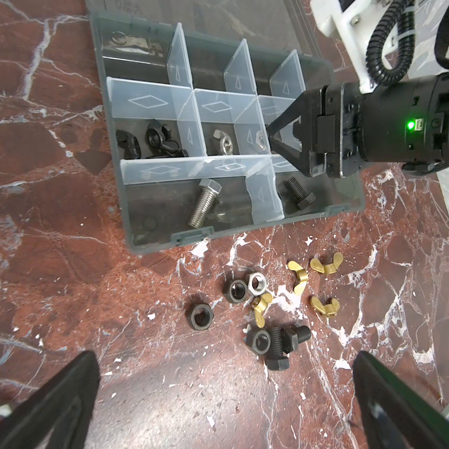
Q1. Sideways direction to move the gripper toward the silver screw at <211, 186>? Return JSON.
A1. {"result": "left"}

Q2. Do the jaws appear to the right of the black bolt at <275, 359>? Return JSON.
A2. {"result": false}

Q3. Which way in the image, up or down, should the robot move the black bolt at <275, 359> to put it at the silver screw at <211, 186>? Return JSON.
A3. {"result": "up"}

